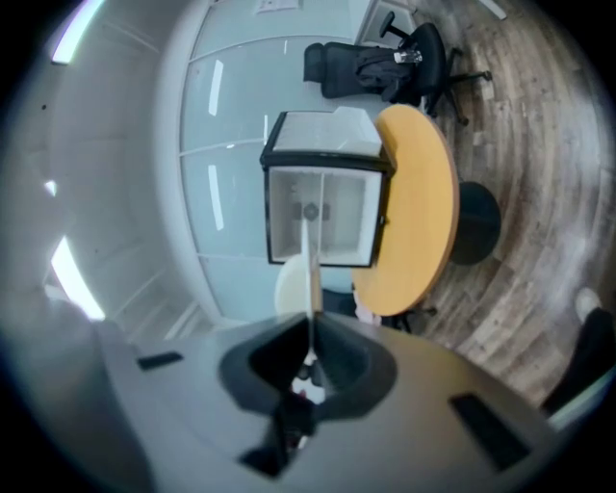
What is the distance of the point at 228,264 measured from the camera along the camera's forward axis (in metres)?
1.431

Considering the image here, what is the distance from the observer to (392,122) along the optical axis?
0.408 m

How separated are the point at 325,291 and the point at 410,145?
4.417 ft

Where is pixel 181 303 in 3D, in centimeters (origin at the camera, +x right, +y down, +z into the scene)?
(-210.6, 98.8, 181.4)

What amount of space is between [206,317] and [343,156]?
8.866ft

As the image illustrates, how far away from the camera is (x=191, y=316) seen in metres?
1.590

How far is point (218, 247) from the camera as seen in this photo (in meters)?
1.357

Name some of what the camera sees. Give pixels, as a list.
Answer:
- plate (292,286)

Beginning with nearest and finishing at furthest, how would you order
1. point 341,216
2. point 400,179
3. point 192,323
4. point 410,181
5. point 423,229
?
point 423,229
point 410,181
point 400,179
point 341,216
point 192,323

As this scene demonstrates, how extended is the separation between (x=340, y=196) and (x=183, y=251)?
6.048ft

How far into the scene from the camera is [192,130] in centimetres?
89.4

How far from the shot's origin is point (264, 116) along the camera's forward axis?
87.4 cm

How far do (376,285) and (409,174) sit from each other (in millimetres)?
441

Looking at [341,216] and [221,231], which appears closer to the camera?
[341,216]

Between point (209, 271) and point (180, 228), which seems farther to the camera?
point (209, 271)

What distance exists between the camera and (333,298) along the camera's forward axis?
139.9 centimetres

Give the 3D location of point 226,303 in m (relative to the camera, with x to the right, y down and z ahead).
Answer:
(-1.114, 0.806, 1.704)

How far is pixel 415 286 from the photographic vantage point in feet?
1.091
